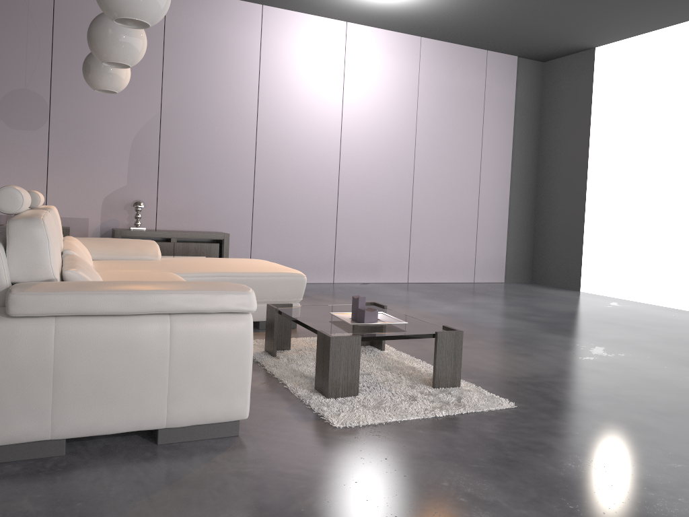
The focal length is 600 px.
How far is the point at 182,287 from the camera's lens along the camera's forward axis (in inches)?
80.5

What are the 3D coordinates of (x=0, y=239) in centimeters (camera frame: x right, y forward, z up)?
(-121, 210, -4)

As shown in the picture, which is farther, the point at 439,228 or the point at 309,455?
the point at 439,228

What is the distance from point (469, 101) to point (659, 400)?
17.4ft

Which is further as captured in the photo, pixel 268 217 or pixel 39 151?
pixel 268 217

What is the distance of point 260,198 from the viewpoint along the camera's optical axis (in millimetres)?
6474

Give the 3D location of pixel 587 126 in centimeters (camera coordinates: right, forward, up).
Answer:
(300, 738, 127)

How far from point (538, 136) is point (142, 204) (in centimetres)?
527

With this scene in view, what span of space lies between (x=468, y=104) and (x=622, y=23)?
1.93 meters

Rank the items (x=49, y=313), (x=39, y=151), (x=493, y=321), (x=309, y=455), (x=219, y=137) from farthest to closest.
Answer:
(x=219, y=137) > (x=39, y=151) > (x=493, y=321) > (x=309, y=455) > (x=49, y=313)

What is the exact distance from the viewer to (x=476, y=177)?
767cm

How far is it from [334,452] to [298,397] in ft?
1.97

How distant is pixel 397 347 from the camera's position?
3729mm

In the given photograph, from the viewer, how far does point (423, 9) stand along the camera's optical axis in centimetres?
628

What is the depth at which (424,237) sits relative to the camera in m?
7.39

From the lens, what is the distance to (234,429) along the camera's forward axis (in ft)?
7.00

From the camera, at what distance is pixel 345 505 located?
5.50 ft

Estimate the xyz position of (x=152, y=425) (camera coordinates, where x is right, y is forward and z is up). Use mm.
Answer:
(-641, 1988, -654)

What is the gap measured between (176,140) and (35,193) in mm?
2665

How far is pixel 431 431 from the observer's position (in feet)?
7.51

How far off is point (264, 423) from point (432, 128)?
18.5 feet

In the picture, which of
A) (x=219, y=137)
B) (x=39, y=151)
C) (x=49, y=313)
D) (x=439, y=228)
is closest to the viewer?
(x=49, y=313)

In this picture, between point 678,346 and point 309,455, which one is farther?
point 678,346
